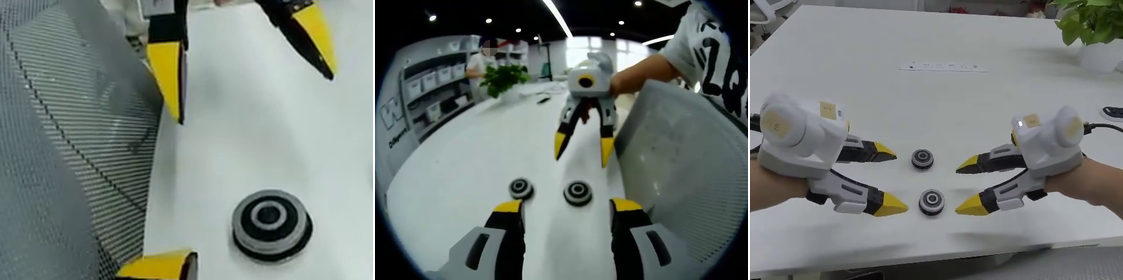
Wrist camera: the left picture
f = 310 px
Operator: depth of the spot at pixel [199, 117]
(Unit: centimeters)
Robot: About 28.4 centimeters.
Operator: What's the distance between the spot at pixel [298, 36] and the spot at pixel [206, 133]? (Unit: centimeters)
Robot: Around 12.0 centimeters, point to point.
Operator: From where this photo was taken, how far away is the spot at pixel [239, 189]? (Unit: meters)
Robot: I'd estimate 0.206 meters.
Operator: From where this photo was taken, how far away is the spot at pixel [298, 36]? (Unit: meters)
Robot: Roughly 0.170 meters from the viewpoint.
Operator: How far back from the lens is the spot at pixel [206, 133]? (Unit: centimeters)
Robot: 26.2 centimeters from the camera.
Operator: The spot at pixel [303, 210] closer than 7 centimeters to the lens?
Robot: no
